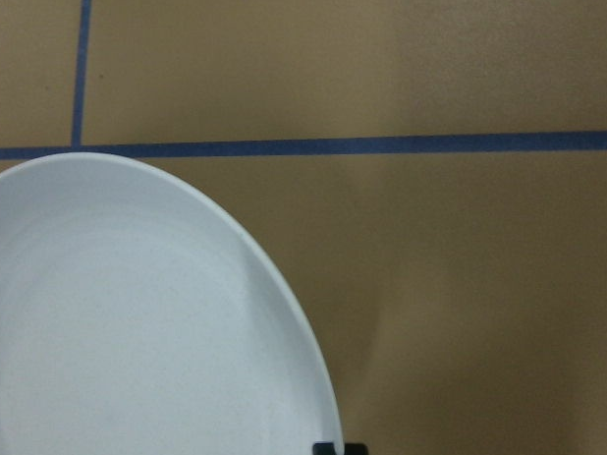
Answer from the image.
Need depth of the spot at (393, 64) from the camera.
10.7in
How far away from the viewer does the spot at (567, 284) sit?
9.3in
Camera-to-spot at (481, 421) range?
9.7in
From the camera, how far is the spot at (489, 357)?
9.7in
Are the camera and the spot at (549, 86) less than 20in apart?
yes
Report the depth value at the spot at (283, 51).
11.6in
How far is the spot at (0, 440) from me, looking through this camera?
8.4in
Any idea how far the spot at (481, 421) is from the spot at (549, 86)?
7.2in
